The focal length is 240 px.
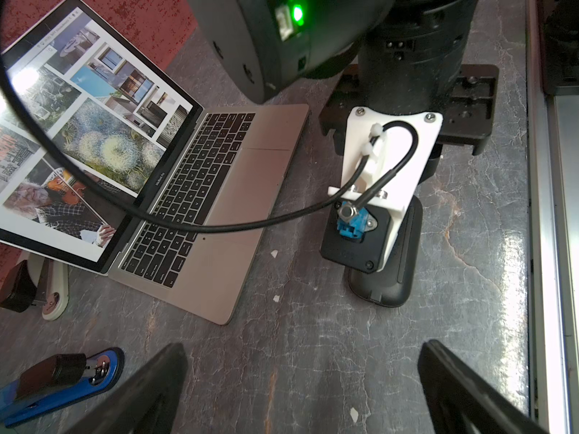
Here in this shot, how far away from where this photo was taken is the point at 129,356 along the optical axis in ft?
0.964

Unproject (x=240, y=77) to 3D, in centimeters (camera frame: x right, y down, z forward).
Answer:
(-1.8, -4.8, 9.1)

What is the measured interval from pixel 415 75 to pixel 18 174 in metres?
0.425

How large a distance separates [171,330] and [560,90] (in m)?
0.493

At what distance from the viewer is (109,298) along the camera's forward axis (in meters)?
0.346

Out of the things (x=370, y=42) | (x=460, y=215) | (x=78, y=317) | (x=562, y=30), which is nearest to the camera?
(x=370, y=42)

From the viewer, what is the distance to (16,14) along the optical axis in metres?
0.431

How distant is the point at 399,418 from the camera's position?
0.605ft

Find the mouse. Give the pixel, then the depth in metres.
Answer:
(382, 289), 0.201 metres

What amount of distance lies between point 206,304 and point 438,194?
0.903 ft

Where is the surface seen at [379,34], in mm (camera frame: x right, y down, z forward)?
(42, -80, 112)

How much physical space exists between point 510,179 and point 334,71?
0.228m

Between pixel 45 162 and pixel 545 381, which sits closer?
pixel 545 381

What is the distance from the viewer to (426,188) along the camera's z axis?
255 millimetres

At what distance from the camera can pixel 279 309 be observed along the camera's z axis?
10.05 inches

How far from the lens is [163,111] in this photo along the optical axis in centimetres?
41.5

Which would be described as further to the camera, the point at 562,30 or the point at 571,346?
the point at 562,30

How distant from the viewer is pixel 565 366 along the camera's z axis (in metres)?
0.164
